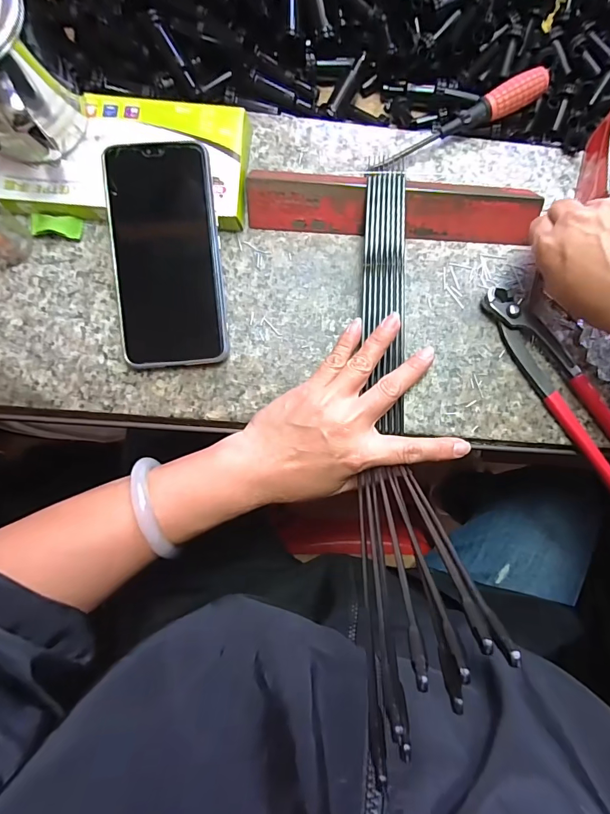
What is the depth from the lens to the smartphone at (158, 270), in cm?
30.0
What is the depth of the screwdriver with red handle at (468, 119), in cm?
34.0
